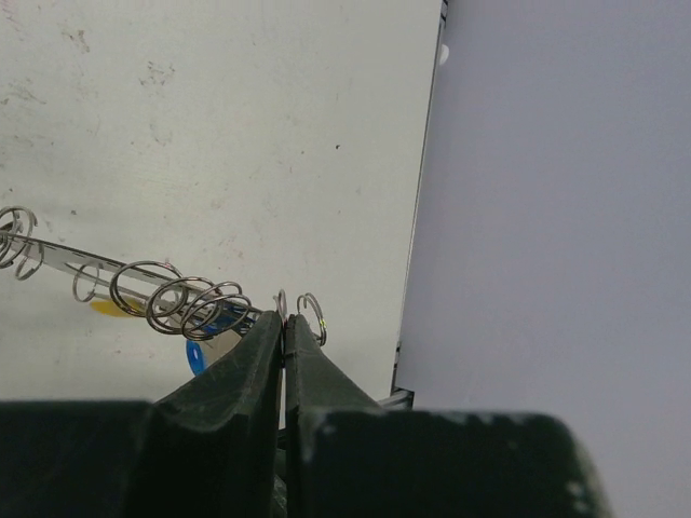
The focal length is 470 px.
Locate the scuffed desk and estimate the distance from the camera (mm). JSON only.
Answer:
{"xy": [170, 97], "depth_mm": 397}

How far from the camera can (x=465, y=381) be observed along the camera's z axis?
0.813 metres

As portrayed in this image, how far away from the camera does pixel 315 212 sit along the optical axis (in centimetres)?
58.8

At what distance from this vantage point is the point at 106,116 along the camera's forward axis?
1.150 feet

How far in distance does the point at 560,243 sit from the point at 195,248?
1.889 feet

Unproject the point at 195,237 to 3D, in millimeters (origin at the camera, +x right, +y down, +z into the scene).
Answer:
(-143, -20, 436)

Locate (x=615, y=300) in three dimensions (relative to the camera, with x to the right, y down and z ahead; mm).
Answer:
(391, 61, 714)

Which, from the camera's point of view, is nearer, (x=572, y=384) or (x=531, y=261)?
(x=572, y=384)

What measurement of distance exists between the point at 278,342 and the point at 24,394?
31.0 centimetres

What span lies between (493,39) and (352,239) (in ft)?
1.556

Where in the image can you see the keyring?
[78, 257]

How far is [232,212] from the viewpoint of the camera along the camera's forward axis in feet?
1.548

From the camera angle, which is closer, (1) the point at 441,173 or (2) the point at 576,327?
(2) the point at 576,327

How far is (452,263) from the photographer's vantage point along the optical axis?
2.772ft

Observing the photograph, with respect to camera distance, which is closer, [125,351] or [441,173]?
[125,351]

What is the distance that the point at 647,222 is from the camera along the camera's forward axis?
70.6 cm

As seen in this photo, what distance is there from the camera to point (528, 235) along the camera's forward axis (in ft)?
2.578

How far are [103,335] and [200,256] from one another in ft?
0.381

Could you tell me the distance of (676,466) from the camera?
656 millimetres
